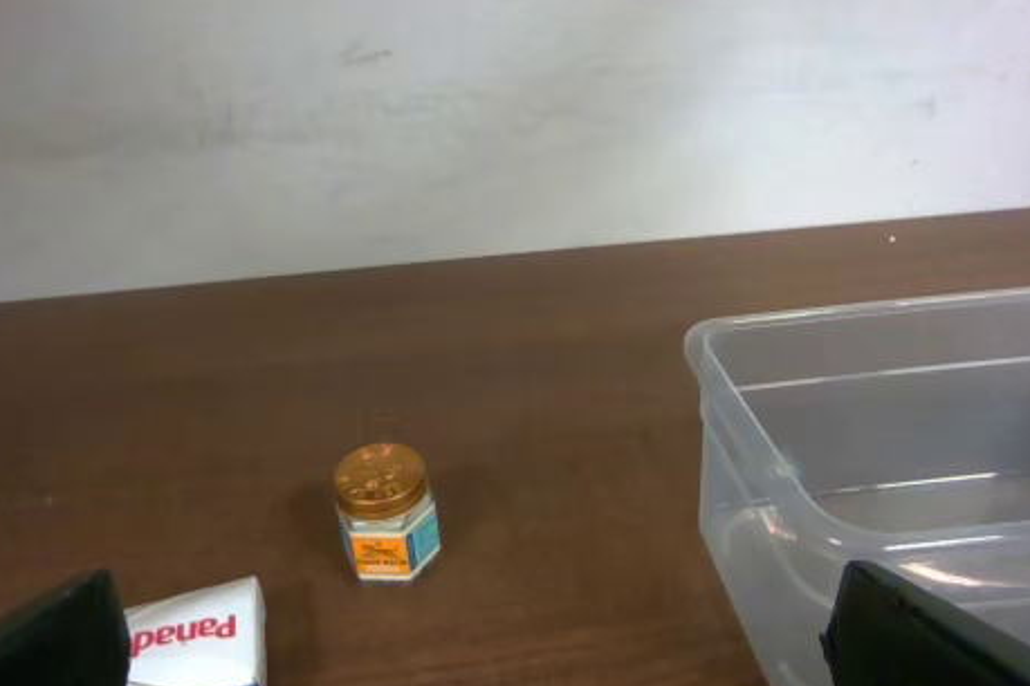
(1) If I add a logo on one half, which half keeps it off the part of the container at (943, 433), left or right?
[A] right [B] left
Solution: B
(2) Is a left pan the correct fix for the container at (943, 433) being off-centre?
[A] no [B] yes
Solution: A
